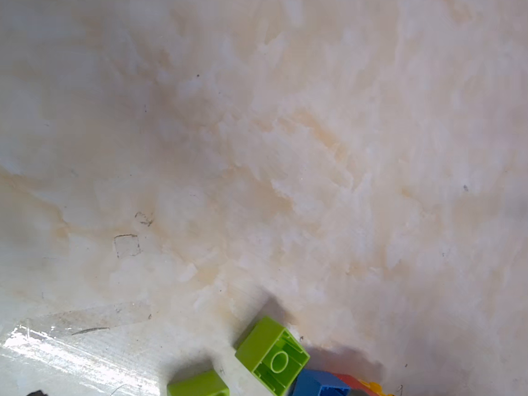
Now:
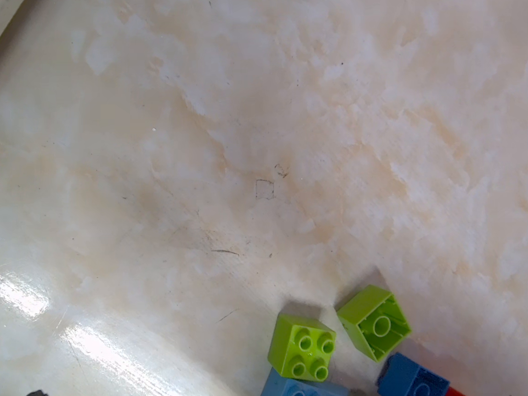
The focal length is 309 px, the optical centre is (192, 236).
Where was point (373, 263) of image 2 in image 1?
[267, 289]
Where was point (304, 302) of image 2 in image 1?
[198, 354]
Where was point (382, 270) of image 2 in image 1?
[277, 293]
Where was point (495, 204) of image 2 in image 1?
[378, 197]
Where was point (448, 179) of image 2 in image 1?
[332, 184]
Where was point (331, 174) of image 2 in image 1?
[205, 209]
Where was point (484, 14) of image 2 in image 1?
out of view
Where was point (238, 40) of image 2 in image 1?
[50, 64]
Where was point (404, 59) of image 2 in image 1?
[269, 59]
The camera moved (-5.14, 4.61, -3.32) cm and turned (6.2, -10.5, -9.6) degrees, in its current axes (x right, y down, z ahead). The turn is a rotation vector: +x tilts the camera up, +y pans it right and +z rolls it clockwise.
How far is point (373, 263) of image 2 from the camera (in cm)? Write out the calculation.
Same point in image 1: (267, 289)
Lens distortion: small
Without the rotation = (267, 289) rotated by (-6.2, 10.5, 9.6) degrees = (319, 347)
Disparity in y = 347 − 263 = 84 px
Pixels from centre = 347 − 236 = 111 px
Depth = (focal length × move down − pixels from centre × move ahead) / disparity = (309 × 4.61 − 111 × (-3.32)) / 84 = (1424.49 − (-368.52)) / 84 = 1793.01 / 84 = 21.3 cm
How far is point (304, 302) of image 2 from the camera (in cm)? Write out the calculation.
Same point in image 1: (198, 354)
Lens distortion: small, but non-square pixels can throw off triangulation
Depth ≈ 20.9 cm
